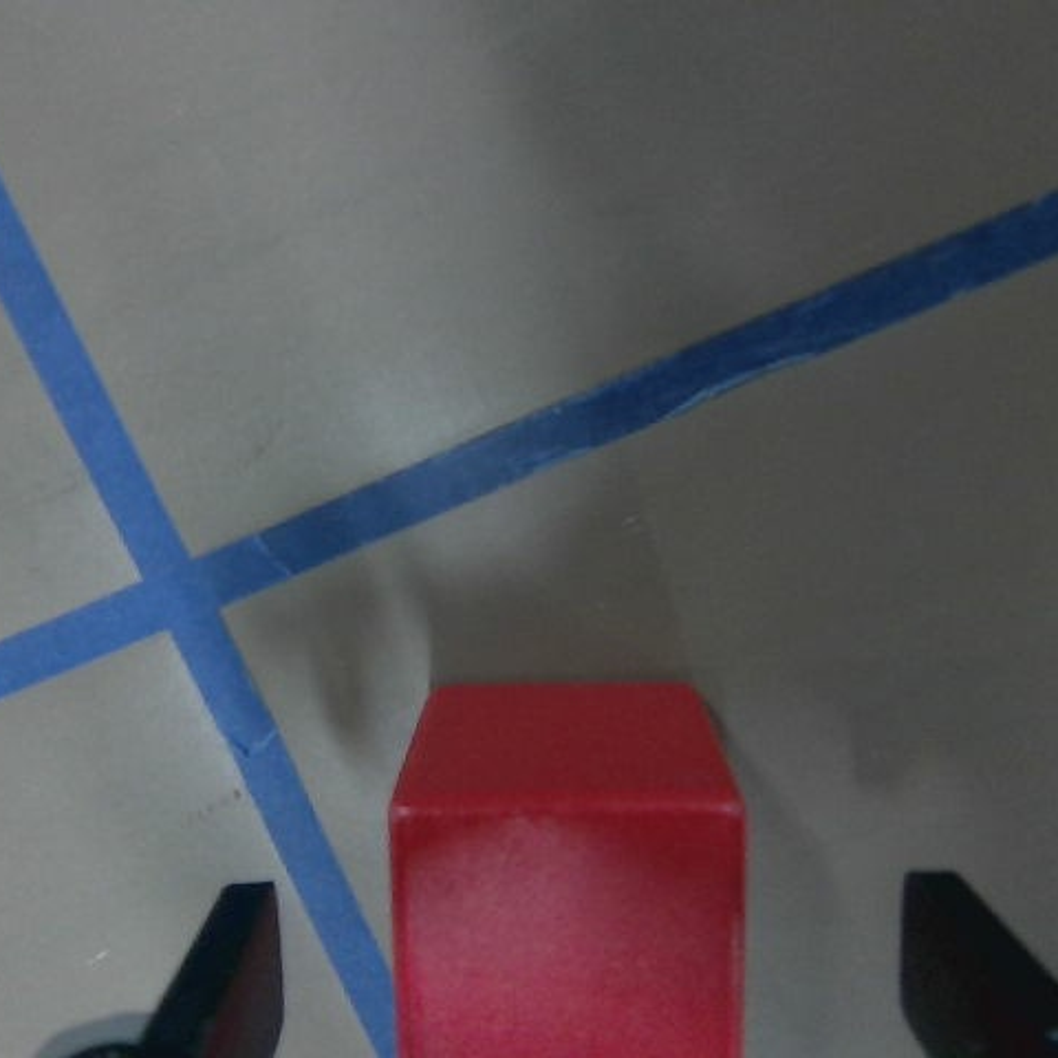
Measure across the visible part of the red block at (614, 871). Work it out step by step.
True span ≈ 4.9 cm
Endpoints: (393, 871), (743, 871)
Span in pixels = 743 - 393 = 350 px
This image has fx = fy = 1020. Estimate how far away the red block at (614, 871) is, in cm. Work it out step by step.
Distance from the camera = focal length * true span / span in pixels = 1020 * 4.9 / 350 = 14.3 cm
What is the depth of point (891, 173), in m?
0.168
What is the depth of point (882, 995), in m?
0.195
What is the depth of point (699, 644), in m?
0.184
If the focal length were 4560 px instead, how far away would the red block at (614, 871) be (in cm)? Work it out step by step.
Distance from the camera = focal length * true span / span in pixels = 4560 * 4.9 / 350 = 63.8 cm
